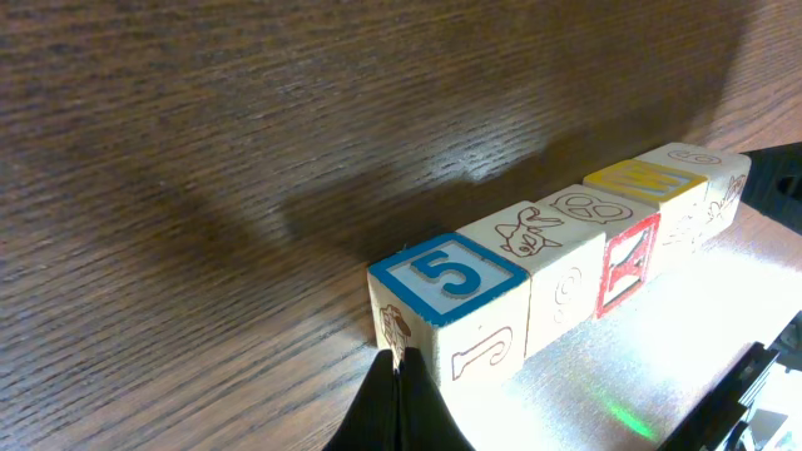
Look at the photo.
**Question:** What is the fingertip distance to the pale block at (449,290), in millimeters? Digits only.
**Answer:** 22

